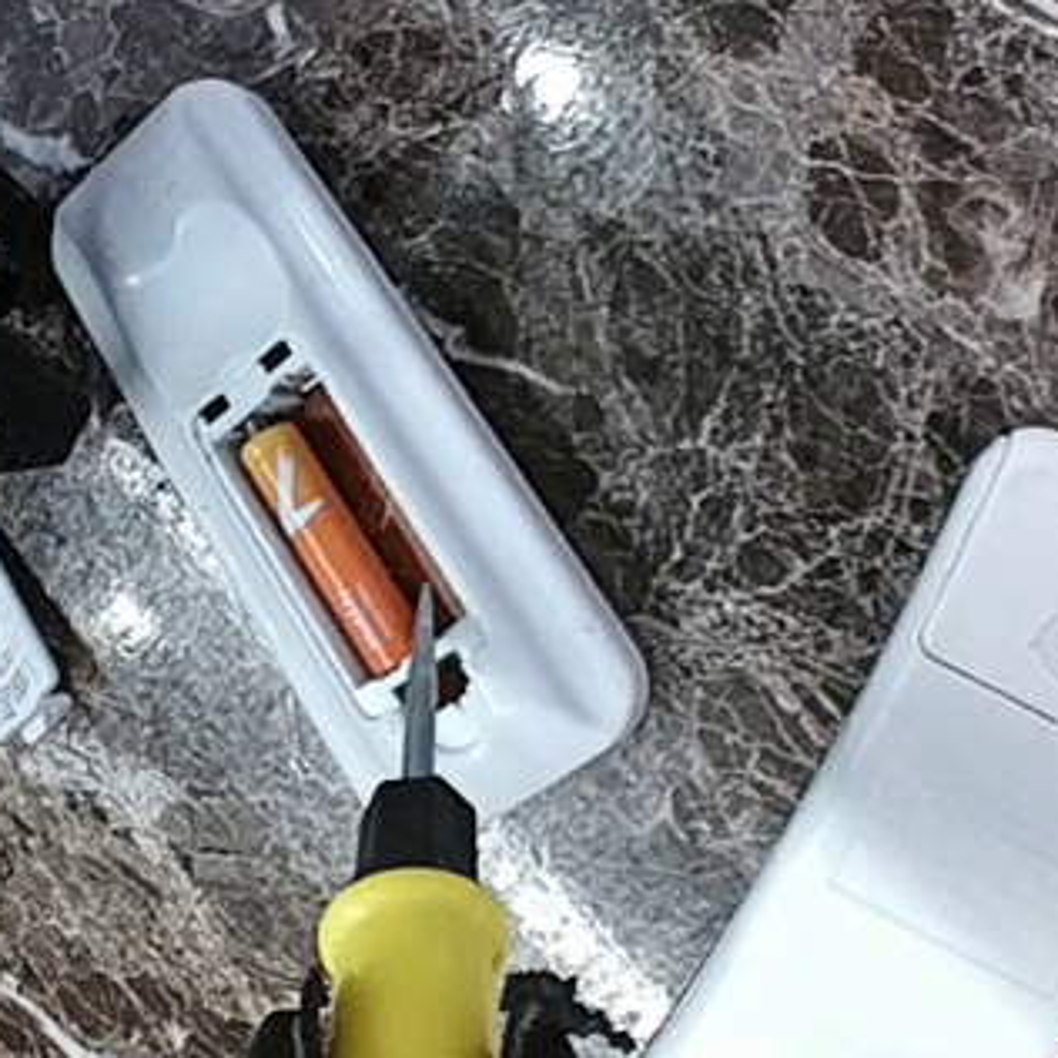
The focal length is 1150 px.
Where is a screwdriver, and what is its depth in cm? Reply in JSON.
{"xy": [413, 942], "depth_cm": 9.8}
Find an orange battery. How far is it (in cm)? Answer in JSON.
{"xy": [339, 557], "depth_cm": 17.2}
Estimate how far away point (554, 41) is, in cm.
18.0
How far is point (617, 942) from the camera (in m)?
0.174
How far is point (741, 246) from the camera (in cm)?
16.8
